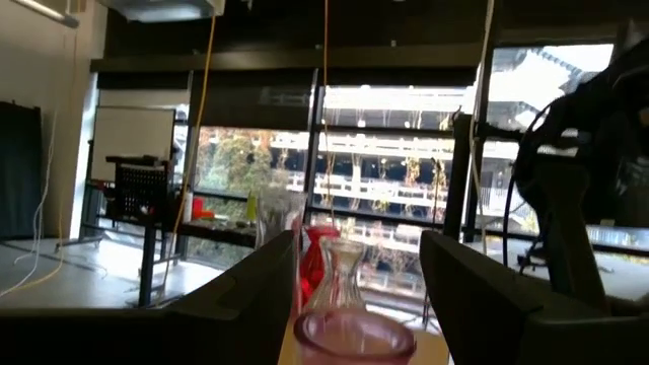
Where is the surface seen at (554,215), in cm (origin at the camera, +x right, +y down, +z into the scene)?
(28.8, 3.8, 41.3)

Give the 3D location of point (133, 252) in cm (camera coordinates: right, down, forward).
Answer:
(-225.7, 78.0, 378.5)

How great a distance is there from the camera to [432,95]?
3.14 meters

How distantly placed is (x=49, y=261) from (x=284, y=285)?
441.6 centimetres

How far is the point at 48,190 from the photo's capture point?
12.839ft

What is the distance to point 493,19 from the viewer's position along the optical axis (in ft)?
9.37

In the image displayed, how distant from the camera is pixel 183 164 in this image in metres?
3.70

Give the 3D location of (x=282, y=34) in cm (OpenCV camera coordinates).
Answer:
(-47.8, -159.8, 346.1)

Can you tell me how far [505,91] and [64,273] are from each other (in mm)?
4439

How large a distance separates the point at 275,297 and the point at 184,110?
414.8 cm

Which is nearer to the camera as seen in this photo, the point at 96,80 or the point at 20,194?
the point at 20,194

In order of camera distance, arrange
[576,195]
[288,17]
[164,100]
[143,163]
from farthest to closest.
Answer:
1. [164,100]
2. [288,17]
3. [143,163]
4. [576,195]

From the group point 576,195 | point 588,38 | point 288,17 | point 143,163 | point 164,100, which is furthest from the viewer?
point 164,100

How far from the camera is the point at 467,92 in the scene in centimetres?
305.2

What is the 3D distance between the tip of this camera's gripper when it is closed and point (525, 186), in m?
0.45

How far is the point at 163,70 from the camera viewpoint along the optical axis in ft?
12.56

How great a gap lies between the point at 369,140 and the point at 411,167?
0.49m

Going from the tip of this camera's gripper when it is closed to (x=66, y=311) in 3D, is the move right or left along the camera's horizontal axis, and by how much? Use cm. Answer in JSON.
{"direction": "left", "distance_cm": 3.8}

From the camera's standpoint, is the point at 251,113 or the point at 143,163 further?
the point at 251,113

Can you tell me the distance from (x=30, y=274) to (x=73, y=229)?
1.02 meters

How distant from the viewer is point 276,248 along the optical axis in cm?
8.8

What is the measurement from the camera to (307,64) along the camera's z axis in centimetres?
338.5

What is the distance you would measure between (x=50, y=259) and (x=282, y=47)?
3.32m

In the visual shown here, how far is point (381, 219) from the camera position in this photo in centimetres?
328.1

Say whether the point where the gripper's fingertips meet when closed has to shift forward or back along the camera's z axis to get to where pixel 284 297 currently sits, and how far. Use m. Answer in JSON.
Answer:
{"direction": "back", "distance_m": 0.023}

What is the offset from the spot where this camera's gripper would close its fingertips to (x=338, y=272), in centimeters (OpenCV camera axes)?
(-0.2, 4.7, 14.3)

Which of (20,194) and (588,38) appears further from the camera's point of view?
(20,194)
